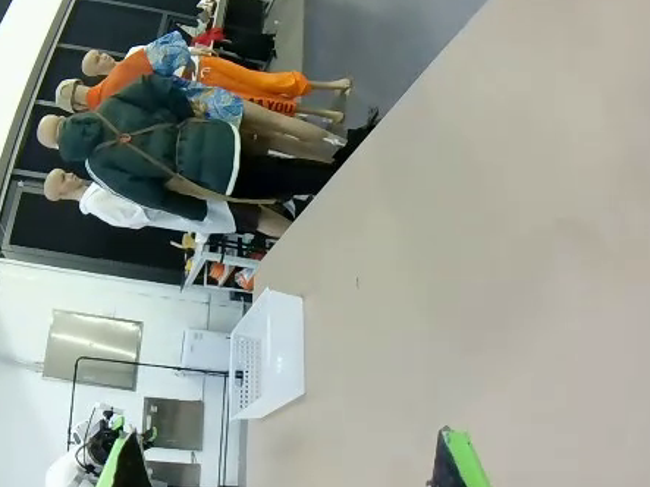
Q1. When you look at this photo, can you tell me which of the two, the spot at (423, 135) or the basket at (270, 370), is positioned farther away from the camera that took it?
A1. basket at (270, 370)

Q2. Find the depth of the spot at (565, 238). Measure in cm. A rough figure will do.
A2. 44

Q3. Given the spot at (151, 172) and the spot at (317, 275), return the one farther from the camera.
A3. spot at (151, 172)

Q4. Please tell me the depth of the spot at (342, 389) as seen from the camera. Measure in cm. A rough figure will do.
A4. 80

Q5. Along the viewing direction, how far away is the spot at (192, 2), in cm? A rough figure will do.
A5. 539

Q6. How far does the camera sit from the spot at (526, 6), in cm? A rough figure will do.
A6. 52

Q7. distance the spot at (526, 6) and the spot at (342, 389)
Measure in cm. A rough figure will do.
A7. 59

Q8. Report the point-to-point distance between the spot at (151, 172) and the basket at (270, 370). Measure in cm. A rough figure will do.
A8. 143

